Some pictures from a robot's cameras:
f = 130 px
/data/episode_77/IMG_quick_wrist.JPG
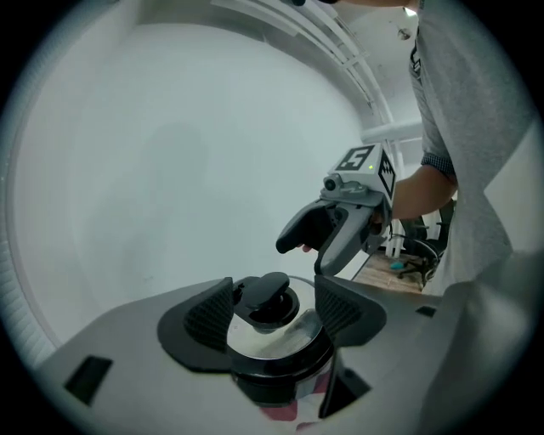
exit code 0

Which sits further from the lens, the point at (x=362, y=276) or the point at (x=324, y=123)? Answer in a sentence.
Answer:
Measured from the camera, the farther of the point at (x=324, y=123) and the point at (x=362, y=276) is the point at (x=362, y=276).
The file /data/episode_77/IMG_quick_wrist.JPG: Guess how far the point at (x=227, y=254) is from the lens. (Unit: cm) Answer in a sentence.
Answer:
From where the picture was taken, the point at (x=227, y=254) is about 53.7 cm away.
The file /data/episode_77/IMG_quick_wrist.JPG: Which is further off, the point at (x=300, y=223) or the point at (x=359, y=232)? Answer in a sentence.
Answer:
From the camera's viewpoint, the farther of the point at (x=300, y=223) and the point at (x=359, y=232) is the point at (x=300, y=223).
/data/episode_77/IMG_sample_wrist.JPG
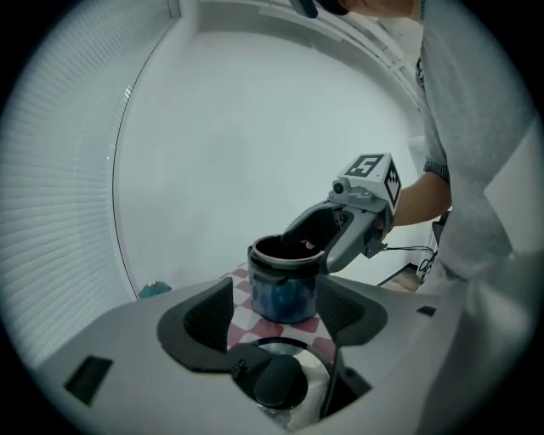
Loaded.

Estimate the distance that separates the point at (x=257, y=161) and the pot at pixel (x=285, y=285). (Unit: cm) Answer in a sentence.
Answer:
The segment joining the point at (x=257, y=161) and the pot at pixel (x=285, y=285) has a length of 64.5 cm.
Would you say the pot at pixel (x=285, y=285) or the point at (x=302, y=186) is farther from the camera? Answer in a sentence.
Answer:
Out of the pot at pixel (x=285, y=285) and the point at (x=302, y=186), the one further from the camera is the point at (x=302, y=186).
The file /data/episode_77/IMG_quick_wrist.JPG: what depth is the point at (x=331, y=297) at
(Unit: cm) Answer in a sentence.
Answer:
Seen from the camera, the point at (x=331, y=297) lies at a depth of 6.5 cm.
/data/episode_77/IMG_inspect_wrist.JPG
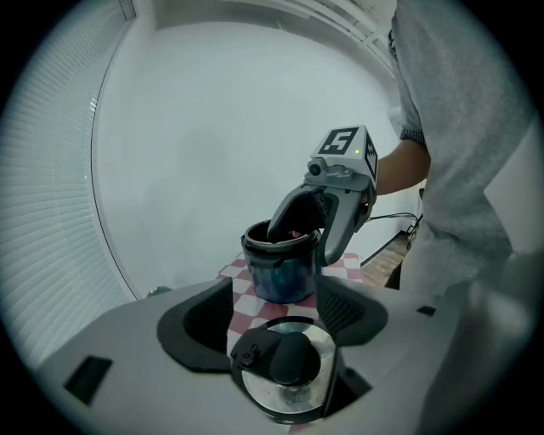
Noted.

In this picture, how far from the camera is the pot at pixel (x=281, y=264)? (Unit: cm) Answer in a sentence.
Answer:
The photo places the pot at pixel (x=281, y=264) at a depth of 30.1 cm.
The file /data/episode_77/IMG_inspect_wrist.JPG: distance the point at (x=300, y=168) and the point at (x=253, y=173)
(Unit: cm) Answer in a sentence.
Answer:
The straight-line distance between the point at (x=300, y=168) and the point at (x=253, y=173) is 32.0 cm.
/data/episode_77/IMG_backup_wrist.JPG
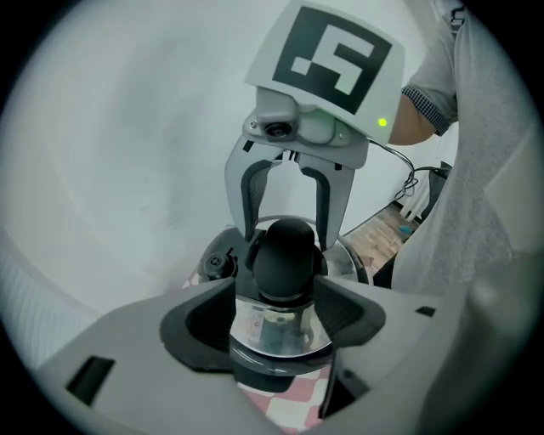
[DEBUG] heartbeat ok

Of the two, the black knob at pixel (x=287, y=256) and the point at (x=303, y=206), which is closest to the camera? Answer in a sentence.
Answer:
Between the black knob at pixel (x=287, y=256) and the point at (x=303, y=206), the one that comes first in depth is the black knob at pixel (x=287, y=256).
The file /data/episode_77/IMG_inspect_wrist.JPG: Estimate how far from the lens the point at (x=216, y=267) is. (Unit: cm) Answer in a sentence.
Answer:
Relative to the camera, the point at (x=216, y=267) sits at a depth of 72.0 cm.
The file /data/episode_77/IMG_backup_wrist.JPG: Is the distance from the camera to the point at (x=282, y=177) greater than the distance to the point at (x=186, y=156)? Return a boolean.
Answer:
true
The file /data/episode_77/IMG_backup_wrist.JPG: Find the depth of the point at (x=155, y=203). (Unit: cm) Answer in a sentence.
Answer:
The distance from the camera to the point at (x=155, y=203) is 35.0 cm.
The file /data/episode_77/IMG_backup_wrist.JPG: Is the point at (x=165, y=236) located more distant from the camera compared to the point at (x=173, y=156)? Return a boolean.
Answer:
true
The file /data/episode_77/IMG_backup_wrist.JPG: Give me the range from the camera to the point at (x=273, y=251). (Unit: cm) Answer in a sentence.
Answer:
The estimated depth of the point at (x=273, y=251) from the camera is 12.3 cm.
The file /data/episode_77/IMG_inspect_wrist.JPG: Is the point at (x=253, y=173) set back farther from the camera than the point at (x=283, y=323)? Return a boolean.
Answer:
true
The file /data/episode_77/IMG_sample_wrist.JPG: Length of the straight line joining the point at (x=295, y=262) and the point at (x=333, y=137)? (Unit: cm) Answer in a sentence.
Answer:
Taking depth into account, the point at (x=295, y=262) and the point at (x=333, y=137) are 97.0 cm apart.
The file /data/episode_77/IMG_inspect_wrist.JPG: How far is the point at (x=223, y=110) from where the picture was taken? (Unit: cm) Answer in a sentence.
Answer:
The range from the camera to the point at (x=223, y=110) is 57.5 cm.
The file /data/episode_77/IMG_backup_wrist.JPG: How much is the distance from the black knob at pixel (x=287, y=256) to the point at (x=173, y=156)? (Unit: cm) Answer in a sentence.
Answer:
The point at (x=173, y=156) lies at a distance from the black knob at pixel (x=287, y=256) of about 41.7 cm.
